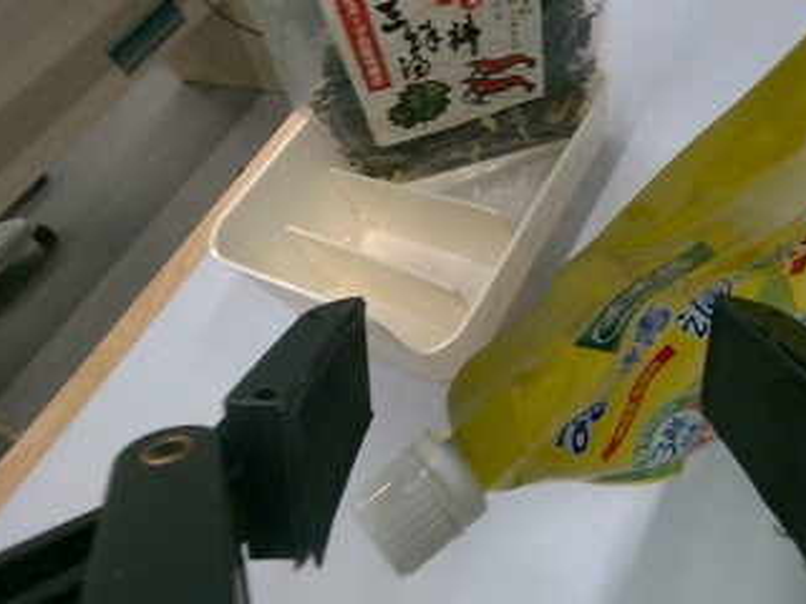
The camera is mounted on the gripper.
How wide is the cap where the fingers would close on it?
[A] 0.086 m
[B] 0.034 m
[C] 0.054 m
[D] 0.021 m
[D] 0.021 m

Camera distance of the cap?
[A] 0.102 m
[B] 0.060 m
[A] 0.102 m

